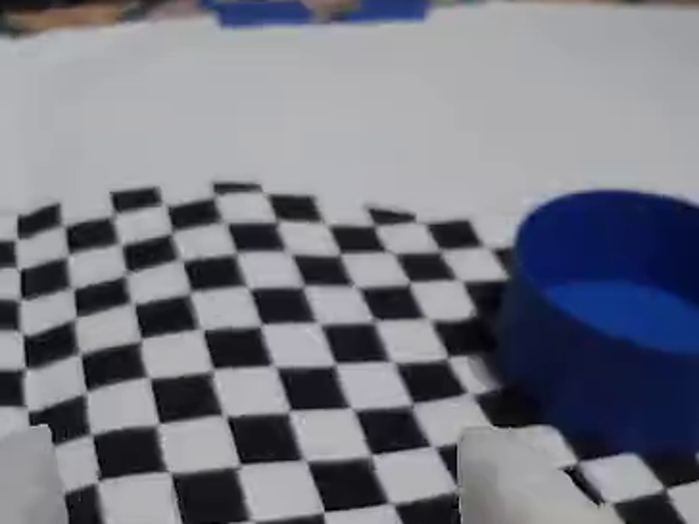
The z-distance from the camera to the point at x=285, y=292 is 14.4 inches.
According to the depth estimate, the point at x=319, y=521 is 11.1 inches from the camera.
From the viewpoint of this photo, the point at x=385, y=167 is 18.0 inches away.
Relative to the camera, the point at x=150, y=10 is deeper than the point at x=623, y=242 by 8.5 inches.
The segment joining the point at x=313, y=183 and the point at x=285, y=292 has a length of 3.4 inches.
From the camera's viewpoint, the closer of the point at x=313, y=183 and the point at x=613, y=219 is the point at x=613, y=219.
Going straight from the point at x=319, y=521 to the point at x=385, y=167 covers 8.2 inches.
